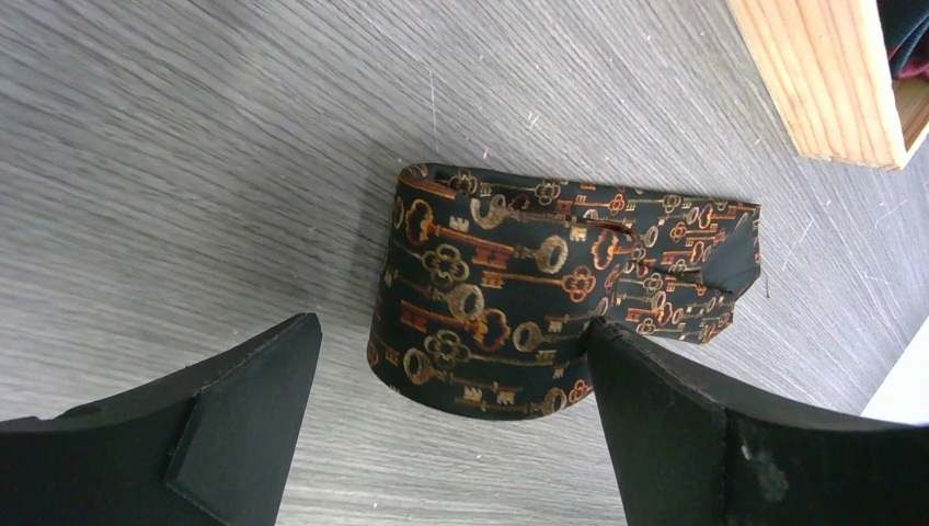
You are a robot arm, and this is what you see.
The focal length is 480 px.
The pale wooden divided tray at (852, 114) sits 8.5 in from the gripper's fingertips.
